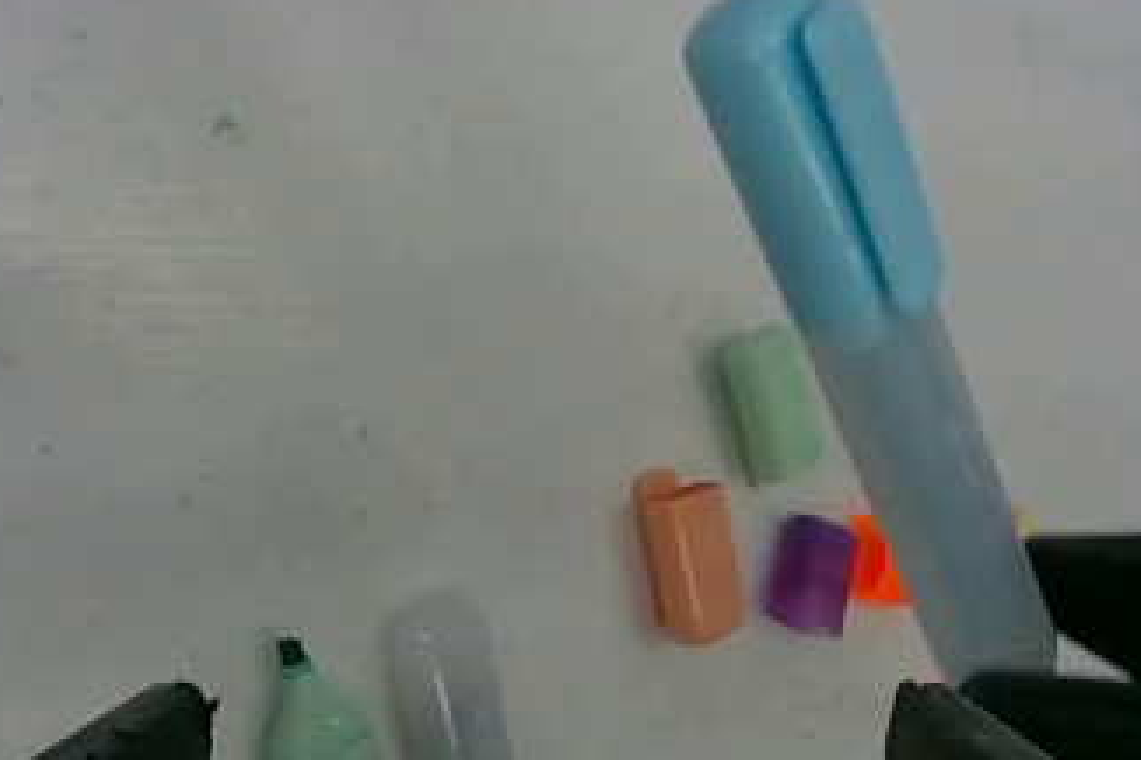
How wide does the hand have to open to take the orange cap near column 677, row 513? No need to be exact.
about 2 cm
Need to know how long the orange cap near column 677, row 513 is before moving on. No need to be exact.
about 5 cm
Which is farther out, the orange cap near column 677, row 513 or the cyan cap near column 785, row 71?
the orange cap
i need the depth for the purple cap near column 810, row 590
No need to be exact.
about 39 cm
